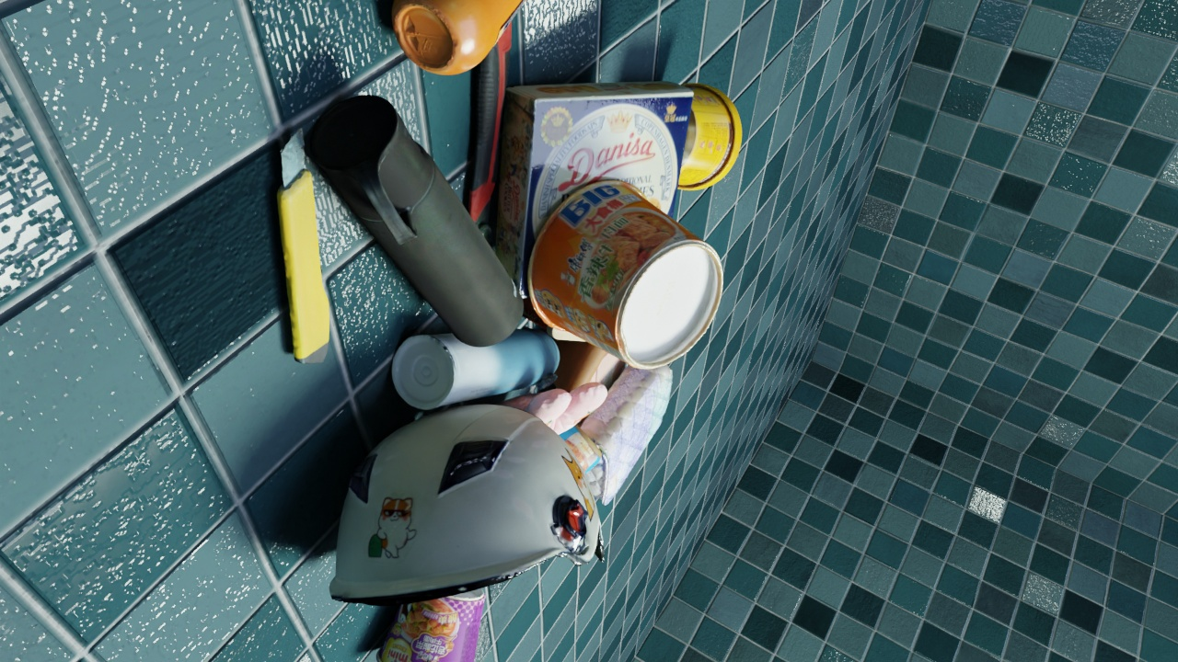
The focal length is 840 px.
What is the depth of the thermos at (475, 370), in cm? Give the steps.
Opposite edges: (390, 373), (559, 364)
True size across the view ≈ 16.1 cm
Apparent size = √((559 - 390)² + (373 - 364)²) = 169 px
Distance from the camera = focal length · true size / apparent size = 840 · 16.1 / 169 = 80.0 cm
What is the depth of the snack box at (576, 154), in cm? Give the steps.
Opposite edges: (523, 86), (523, 297)
True size across the view ≈ 19.4 cm
Apparent size = 297 - 86 = 211 px
Distance from the camera = focal length · true size / apparent size = 840 · 19.4 / 211 = 77.2 cm
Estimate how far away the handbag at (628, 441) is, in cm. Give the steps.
Opposite edges: (668, 367), (591, 491)
True size across the view ≈ 20.0 cm
Apparent size = √((668 - 591)² + (491 - 367)²) = 146 px
Distance from the camera = focal length · true size / apparent size = 840 · 20.0 / 146 = 115.1 cm
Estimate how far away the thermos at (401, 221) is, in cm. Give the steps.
Opposite edges: (331, 105), (513, 332)
True size across the view ≈ 21.2 cm
Apparent size = √((513 - 331)² + (332 - 105)²) = 291 px
Distance from the camera = focal length · true size / apparent size = 840 · 21.2 / 291 = 61.2 cm
